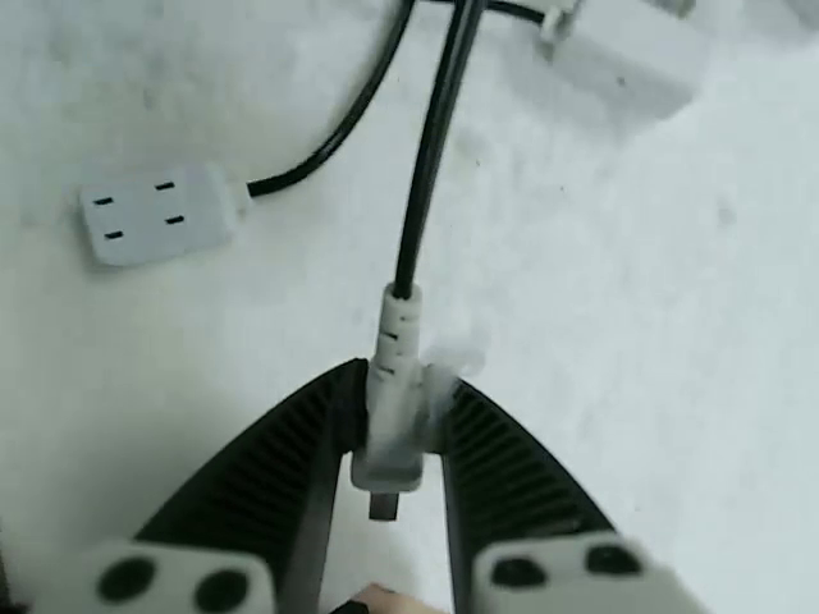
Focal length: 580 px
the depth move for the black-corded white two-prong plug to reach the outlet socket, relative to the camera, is farther
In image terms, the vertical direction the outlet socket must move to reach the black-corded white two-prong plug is down.
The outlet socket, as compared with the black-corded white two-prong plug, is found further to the left in the image.
